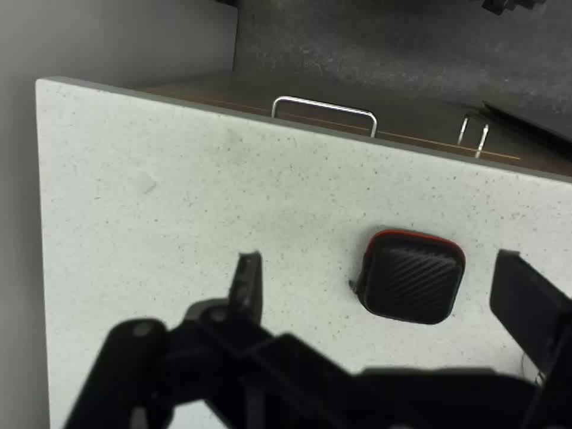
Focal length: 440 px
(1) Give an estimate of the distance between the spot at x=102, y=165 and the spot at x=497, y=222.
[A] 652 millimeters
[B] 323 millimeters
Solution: B
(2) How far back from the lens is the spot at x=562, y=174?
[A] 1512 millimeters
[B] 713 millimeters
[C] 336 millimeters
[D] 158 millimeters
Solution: C
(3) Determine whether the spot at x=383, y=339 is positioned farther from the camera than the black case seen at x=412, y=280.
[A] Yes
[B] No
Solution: A
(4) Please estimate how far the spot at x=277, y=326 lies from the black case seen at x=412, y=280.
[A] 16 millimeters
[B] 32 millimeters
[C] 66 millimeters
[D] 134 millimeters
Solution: D
